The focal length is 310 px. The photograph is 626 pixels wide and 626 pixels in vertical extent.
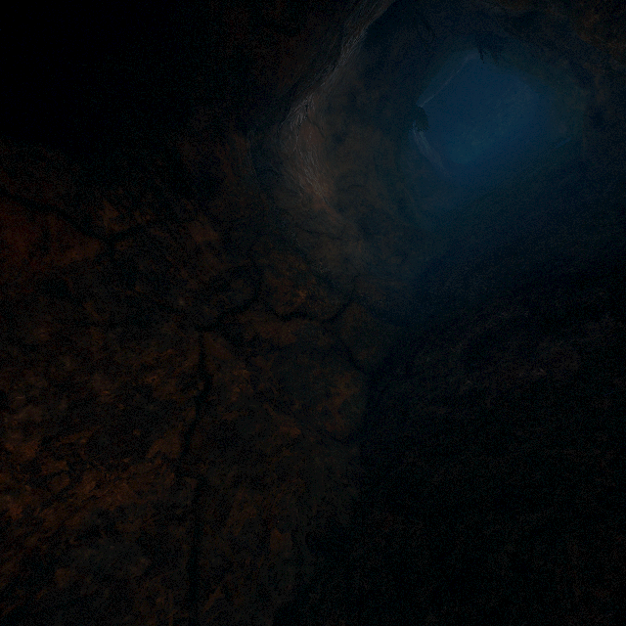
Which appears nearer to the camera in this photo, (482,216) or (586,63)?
(586,63)

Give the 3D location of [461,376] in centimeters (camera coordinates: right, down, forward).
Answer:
(188, 80, 397)

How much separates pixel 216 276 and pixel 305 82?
3.50 m

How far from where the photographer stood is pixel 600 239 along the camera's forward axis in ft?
14.6

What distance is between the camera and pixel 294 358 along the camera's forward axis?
16.0ft

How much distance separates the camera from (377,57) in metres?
7.33

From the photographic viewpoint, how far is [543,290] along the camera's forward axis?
4004 millimetres

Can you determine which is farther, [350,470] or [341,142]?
[341,142]

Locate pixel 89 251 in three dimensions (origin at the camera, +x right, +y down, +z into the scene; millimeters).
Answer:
(-2340, -640, 3277)

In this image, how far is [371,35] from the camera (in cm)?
663

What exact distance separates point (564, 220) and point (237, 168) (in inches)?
219

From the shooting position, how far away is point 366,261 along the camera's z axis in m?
7.64

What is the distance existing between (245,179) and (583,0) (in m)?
4.83

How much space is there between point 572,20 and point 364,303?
4.99m

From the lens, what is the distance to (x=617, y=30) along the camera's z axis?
12.0 ft

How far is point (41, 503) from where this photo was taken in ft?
8.75

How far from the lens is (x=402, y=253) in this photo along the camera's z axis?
8695 mm

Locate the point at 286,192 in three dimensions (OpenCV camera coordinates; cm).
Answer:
(-56, -250, 646)

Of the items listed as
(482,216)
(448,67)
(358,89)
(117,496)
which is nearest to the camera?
(117,496)

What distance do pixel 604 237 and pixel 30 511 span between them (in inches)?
285

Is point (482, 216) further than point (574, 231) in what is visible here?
Yes

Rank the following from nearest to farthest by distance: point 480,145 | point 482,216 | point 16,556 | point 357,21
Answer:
point 16,556, point 357,21, point 482,216, point 480,145

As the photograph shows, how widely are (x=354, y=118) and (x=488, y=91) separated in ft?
62.1
